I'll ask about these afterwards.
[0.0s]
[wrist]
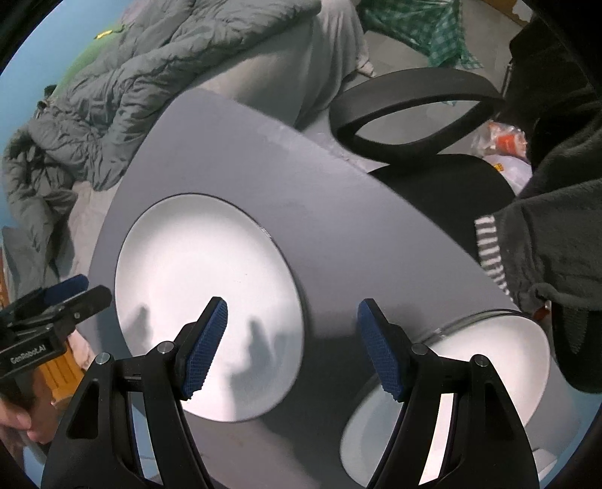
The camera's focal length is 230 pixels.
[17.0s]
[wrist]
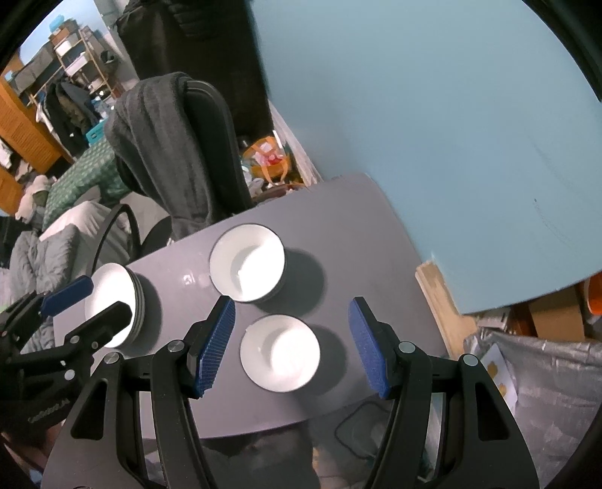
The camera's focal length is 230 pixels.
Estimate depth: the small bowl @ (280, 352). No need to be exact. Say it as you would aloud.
thirty-three centimetres

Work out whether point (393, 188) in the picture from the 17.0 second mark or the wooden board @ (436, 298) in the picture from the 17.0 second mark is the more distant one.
point (393, 188) in the picture from the 17.0 second mark

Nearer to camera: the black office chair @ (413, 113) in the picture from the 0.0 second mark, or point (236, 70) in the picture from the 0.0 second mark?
point (236, 70) in the picture from the 0.0 second mark

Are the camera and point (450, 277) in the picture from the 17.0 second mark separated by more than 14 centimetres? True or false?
true

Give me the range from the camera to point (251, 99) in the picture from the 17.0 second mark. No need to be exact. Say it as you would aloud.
ninety-three centimetres

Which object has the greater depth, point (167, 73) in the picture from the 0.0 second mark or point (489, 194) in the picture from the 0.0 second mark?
point (167, 73) in the picture from the 0.0 second mark

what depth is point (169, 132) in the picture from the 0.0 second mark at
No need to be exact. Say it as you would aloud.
nineteen centimetres

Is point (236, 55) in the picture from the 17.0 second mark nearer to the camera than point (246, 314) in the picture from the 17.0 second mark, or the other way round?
point (246, 314) in the picture from the 17.0 second mark

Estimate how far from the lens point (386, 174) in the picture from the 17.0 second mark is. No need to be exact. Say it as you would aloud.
thirty-eight centimetres

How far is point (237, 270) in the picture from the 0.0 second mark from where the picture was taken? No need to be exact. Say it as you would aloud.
sixteen centimetres

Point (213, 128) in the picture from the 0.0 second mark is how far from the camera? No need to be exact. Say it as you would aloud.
eighteen centimetres

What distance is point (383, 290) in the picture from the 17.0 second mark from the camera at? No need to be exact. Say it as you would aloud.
thirty-six centimetres

